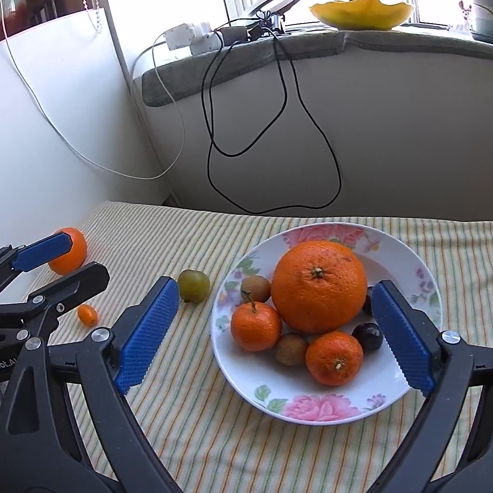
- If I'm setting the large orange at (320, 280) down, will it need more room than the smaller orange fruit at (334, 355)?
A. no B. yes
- B. yes
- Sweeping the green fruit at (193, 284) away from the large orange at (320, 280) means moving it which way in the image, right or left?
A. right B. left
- B. left
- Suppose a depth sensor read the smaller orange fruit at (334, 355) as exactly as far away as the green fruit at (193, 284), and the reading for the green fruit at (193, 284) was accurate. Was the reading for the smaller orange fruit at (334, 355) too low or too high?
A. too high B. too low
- A. too high
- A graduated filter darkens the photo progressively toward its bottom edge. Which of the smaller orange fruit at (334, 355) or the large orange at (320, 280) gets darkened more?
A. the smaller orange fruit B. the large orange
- A. the smaller orange fruit
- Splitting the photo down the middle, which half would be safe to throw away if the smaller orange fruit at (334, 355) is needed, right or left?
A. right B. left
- B. left
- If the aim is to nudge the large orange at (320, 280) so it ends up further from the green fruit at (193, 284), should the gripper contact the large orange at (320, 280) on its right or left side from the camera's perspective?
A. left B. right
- A. left
